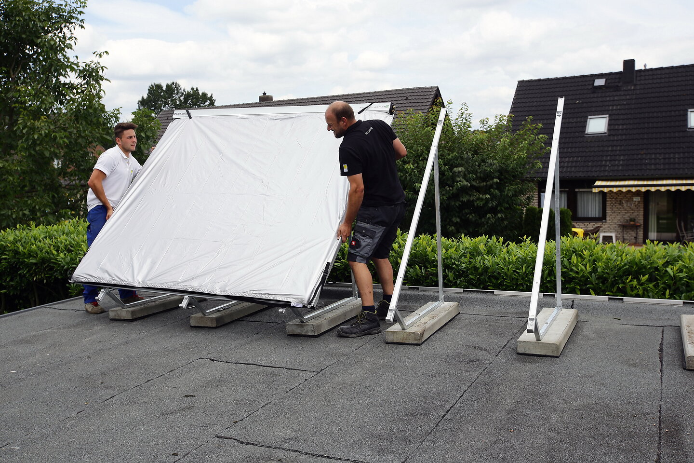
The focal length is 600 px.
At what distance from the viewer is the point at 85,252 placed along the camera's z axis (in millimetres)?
6797

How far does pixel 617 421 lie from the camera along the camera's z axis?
2.83 meters

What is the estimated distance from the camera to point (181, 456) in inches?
104

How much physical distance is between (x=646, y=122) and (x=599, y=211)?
3281mm

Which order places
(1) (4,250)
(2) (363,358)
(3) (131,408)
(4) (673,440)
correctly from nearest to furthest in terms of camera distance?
(4) (673,440), (3) (131,408), (2) (363,358), (1) (4,250)

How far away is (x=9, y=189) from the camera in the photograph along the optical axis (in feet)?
32.3

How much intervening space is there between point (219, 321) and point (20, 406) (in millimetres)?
1799

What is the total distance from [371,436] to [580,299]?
3.19 m

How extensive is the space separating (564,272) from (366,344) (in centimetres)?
231

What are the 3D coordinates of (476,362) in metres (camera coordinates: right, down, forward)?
(0.83, 0.84, 3.80)

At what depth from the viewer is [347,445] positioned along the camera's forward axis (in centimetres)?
270

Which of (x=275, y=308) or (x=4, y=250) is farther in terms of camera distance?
(x=4, y=250)

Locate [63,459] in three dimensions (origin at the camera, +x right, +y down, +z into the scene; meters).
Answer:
(-1.26, 1.02, 2.67)

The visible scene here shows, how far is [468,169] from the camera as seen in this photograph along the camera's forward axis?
1015 centimetres

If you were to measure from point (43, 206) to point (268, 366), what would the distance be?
26.0 feet

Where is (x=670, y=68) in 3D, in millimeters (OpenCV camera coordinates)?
(11430, -5745, 21125)

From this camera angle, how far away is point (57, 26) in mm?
10523

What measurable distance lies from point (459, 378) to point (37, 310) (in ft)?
14.9

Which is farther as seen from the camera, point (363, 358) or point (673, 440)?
point (363, 358)

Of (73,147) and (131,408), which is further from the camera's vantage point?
(73,147)

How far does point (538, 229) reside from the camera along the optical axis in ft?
37.8

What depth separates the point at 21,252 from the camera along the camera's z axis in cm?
723

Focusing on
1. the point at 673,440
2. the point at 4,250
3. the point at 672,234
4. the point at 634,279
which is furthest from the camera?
the point at 672,234
